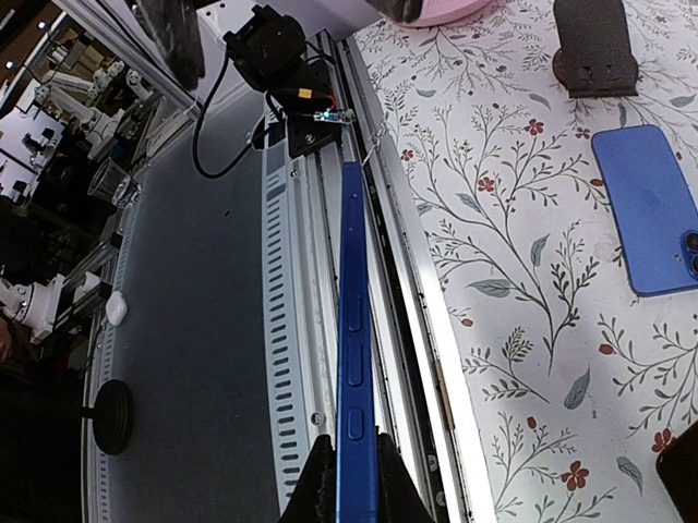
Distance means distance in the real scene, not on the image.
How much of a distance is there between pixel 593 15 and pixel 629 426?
1.064 ft

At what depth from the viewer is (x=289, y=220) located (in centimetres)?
40.0

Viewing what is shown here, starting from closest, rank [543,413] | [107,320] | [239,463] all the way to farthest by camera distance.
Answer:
1. [543,413]
2. [239,463]
3. [107,320]

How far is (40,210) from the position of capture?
2302 millimetres

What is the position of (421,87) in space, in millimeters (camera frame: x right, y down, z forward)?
(82, -197, 392)

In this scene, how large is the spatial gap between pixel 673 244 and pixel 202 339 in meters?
0.458

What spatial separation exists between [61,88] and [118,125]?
24.3 cm

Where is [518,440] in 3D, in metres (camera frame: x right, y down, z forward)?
(0.111, 0.120, 0.208)

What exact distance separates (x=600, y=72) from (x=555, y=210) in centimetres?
14.8

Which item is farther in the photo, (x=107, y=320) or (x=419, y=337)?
(x=107, y=320)

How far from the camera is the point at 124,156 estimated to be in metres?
0.904

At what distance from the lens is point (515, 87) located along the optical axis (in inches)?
12.82

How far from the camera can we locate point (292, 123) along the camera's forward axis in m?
0.464

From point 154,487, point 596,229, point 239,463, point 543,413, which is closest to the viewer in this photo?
point 543,413

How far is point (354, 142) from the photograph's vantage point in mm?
405

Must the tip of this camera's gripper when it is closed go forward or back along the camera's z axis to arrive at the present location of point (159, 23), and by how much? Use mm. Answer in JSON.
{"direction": "back", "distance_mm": 27}

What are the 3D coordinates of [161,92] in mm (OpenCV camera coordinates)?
(-360, -319, 599)

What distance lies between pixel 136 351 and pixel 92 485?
0.814 feet

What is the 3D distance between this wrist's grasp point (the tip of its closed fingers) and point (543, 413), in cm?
17.7

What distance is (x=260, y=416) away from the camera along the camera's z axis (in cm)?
31.4

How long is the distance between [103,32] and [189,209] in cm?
37.4

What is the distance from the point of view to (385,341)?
0.287 metres

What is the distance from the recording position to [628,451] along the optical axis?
16.7 centimetres

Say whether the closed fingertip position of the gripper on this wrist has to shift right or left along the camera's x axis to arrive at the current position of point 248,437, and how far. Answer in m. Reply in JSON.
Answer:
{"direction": "left", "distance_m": 0.097}

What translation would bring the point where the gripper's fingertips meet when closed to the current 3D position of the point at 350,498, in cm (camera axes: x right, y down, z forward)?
(-0.1, -0.9, -3.6)

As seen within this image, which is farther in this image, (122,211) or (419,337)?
(122,211)

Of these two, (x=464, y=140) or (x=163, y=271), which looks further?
(x=163, y=271)
